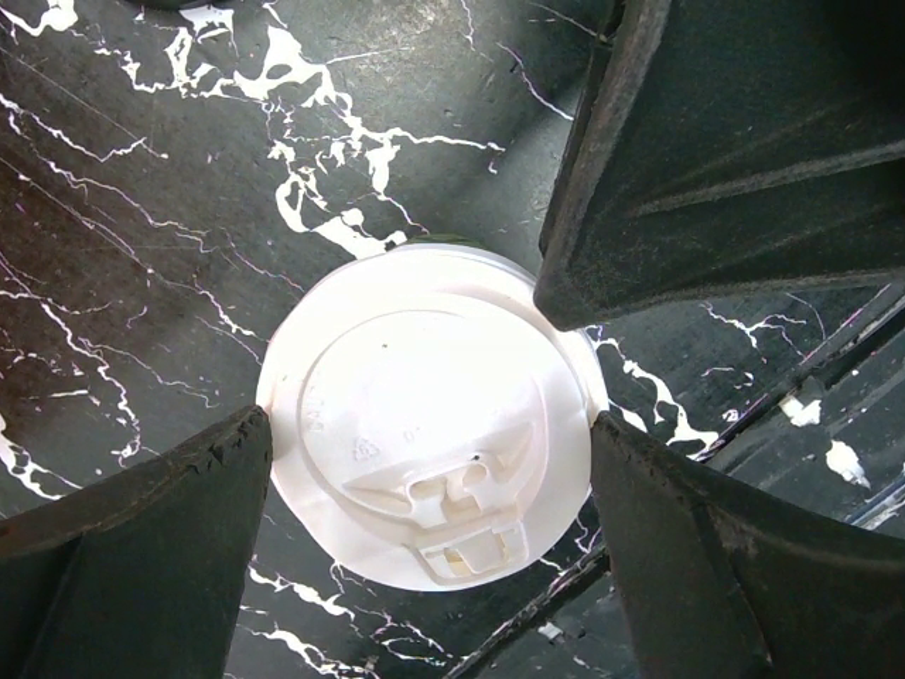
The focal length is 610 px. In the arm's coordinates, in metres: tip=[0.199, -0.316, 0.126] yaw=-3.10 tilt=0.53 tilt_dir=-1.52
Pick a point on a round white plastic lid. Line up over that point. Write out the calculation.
Round white plastic lid: at (434, 399)
Spot straight below the gripper: (428, 418)
Offset right in the picture ≈ 0.001 m
Offset up in the picture ≈ 0.006 m
Picture right, in the arm's axes = (cos(yaw), sin(yaw)) = (cos(-3.10), sin(-3.10)) = (-0.999, -0.042)
Picture up, in the arm's axes = (-sin(yaw), cos(yaw)) = (0.042, -0.999)
Move = offset right * picture right + offset up * picture up = 0.001 * (-0.999, -0.042) + 0.006 * (0.042, -0.999) = (-0.001, -0.006) m
New position = tip + move = (0.199, -0.316) + (-0.001, -0.006) = (0.198, -0.322) m
Length of the move = sqrt((-0.001)^2 + (-0.006)^2) = 0.006 m
Lined up already (within 0.02 m)? 0.006 < 0.02, so yes
